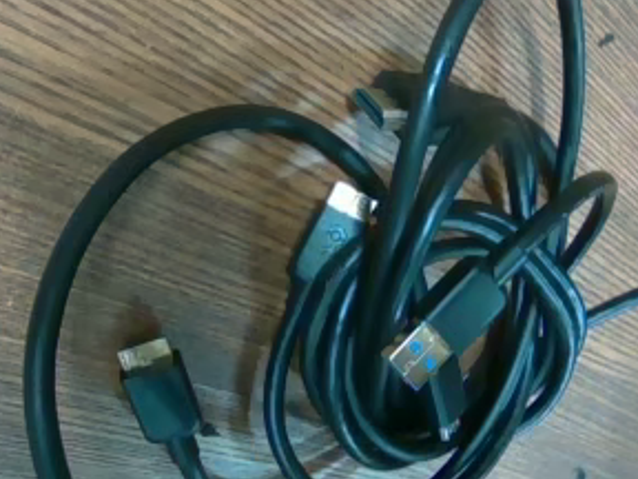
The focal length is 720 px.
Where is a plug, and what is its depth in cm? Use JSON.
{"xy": [158, 389], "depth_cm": 16.8}
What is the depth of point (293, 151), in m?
0.180
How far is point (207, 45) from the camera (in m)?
0.160
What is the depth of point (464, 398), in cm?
21.4
